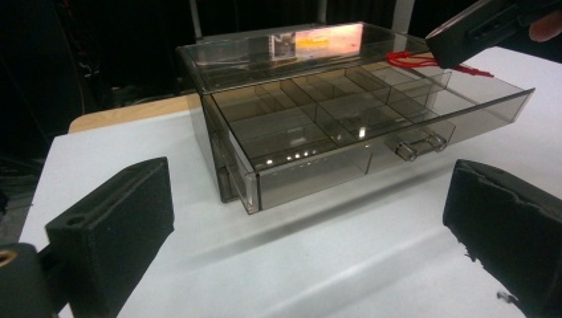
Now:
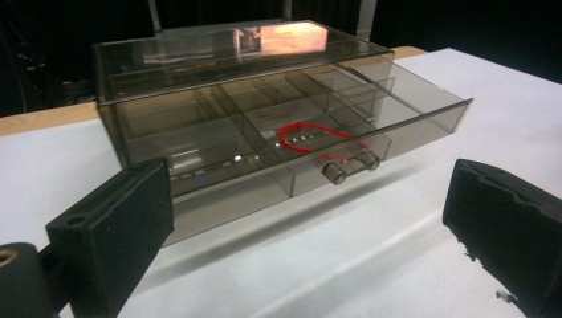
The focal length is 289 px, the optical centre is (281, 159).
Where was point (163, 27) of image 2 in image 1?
[204, 34]
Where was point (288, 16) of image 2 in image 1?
[322, 21]
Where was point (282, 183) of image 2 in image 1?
[357, 162]
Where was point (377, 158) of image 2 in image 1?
[444, 140]
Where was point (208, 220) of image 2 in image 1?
[299, 189]
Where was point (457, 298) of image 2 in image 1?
hidden
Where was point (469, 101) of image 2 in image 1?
[531, 90]
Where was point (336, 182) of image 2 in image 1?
[408, 160]
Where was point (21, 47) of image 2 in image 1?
[80, 56]
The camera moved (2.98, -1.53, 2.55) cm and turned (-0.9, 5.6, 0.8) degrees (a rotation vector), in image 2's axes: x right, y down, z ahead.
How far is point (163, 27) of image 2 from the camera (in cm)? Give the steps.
In image 1: (204, 34)
Lens distortion: small
Without the rotation = (204, 34) rotated by (0.9, -5.6, -0.8) degrees = (170, 26)
Shift in x = 170 − 163 = 7 px, too small to triangulate
Depth ≈ 170.7 cm
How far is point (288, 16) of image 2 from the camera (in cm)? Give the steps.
In image 1: (322, 21)
Lens distortion: small
Without the rotation = (322, 21) rotated by (0.9, -5.6, -0.8) degrees = (292, 16)
Shift in x = 292 − 288 = 4 px, too small to triangulate
Depth ≈ 175.5 cm
